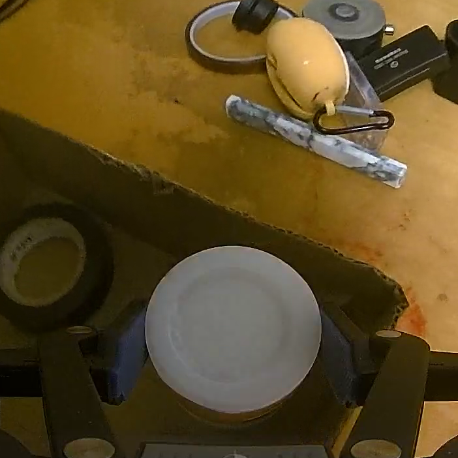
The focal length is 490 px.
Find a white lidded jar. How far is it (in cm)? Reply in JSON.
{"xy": [231, 319], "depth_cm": 12.6}
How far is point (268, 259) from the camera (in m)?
0.134
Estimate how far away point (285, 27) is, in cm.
28.9
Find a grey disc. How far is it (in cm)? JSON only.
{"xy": [342, 10], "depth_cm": 31.8}
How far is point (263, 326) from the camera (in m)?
0.124
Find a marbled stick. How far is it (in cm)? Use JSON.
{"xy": [314, 139], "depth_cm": 28.6}
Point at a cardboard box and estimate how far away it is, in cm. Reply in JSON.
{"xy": [85, 158], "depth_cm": 22.3}
